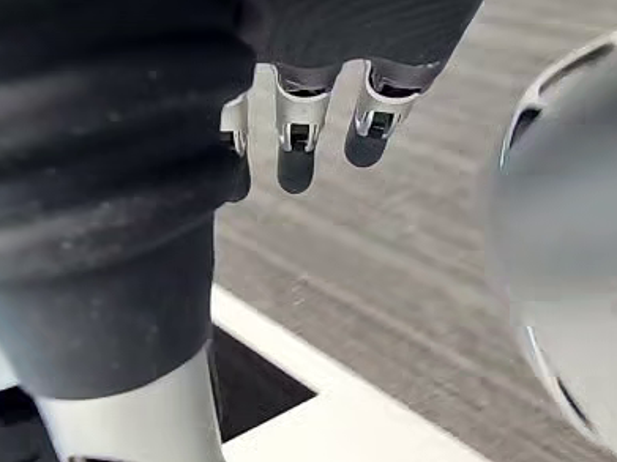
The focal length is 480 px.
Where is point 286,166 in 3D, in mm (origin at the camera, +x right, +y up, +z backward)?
(-10, 28, -211)

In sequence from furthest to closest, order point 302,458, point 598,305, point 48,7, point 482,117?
point 482,117, point 302,458, point 598,305, point 48,7

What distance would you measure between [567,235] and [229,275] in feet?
2.307

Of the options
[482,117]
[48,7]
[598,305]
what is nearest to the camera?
[48,7]

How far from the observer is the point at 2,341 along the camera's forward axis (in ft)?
0.197

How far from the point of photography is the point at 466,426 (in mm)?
639

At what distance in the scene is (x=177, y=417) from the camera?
0.228 ft

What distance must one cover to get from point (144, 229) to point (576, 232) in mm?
116

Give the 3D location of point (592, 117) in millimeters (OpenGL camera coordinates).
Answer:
(76, 30, -143)

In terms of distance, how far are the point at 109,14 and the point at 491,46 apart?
0.685 meters

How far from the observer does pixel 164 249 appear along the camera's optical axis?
0.061 meters

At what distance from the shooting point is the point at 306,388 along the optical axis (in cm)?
60.5

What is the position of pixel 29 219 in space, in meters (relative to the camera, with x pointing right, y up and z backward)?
(-0.032, 0.001, -0.052)

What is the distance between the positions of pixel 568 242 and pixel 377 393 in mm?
589

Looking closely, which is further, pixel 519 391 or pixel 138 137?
pixel 519 391

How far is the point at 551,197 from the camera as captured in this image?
0.145m

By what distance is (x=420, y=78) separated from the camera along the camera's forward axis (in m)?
0.156

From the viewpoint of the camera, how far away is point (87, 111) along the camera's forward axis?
5.0cm

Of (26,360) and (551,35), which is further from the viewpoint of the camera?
(551,35)

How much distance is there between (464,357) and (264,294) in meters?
0.310

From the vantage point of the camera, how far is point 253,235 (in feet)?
2.577

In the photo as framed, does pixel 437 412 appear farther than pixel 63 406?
Yes

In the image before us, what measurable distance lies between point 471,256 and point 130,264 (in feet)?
2.076
